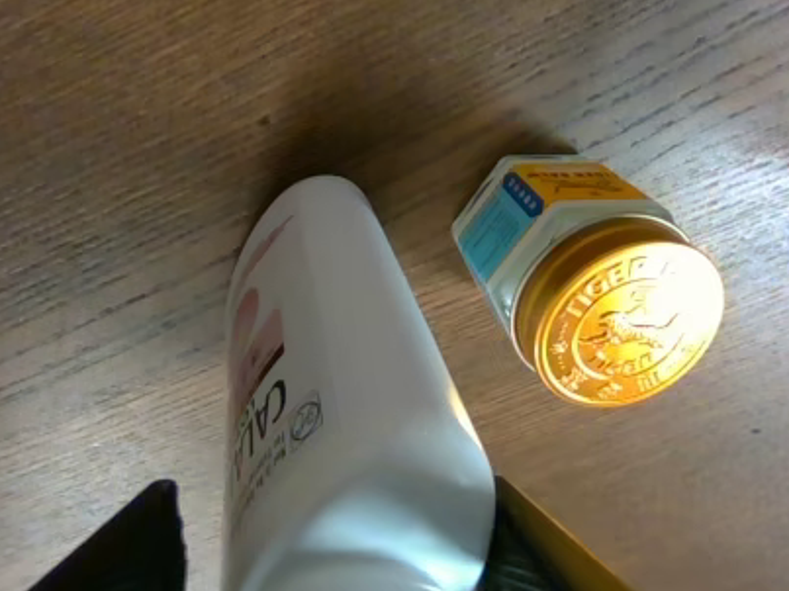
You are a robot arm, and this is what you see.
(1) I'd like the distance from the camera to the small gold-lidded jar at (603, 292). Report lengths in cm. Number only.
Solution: 11.7
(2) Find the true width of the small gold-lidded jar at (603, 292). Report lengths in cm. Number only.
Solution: 3.8
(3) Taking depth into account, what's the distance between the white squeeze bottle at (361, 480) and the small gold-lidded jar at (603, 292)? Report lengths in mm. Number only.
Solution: 65
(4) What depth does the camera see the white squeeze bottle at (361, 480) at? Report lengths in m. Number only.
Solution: 0.077
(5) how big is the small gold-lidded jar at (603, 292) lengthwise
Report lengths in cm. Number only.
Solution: 6.0
